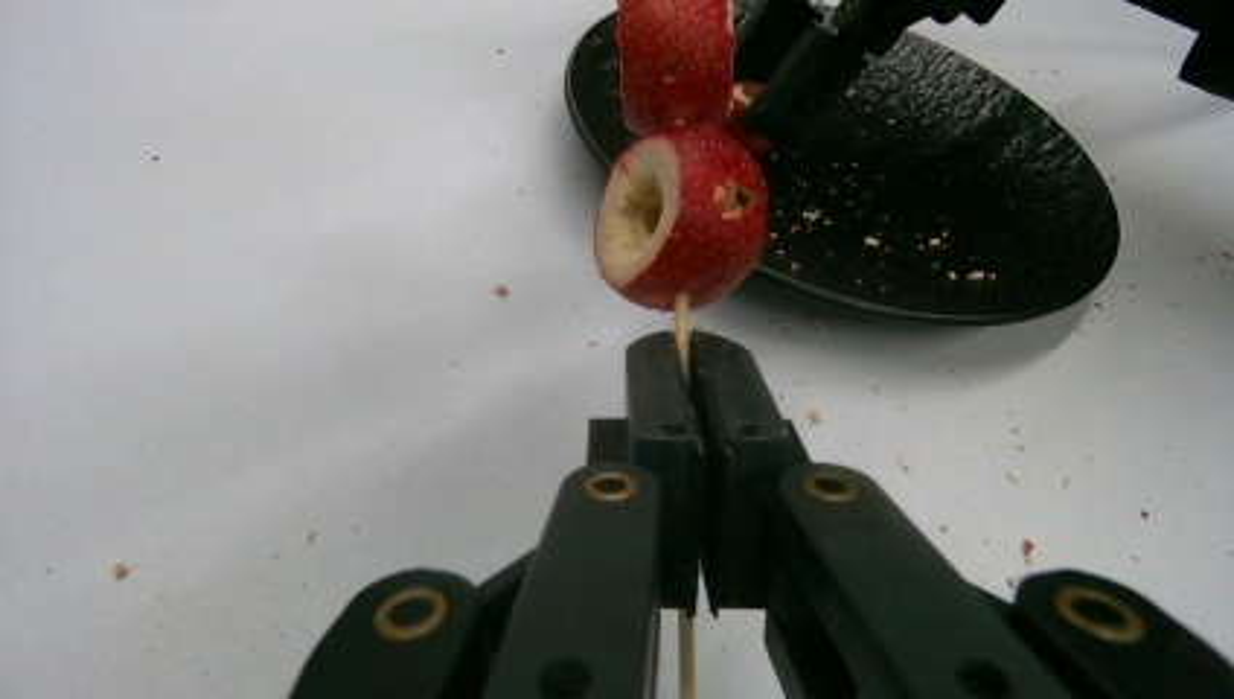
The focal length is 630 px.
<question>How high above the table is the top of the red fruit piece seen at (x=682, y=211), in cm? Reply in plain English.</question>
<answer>Its top is 8.4 centimetres up.</answer>
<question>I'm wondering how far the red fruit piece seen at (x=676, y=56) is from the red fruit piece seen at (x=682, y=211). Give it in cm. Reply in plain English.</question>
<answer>Approximately 3.2 centimetres.</answer>
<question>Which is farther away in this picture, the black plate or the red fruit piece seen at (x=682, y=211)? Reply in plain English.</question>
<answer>That's the black plate.</answer>
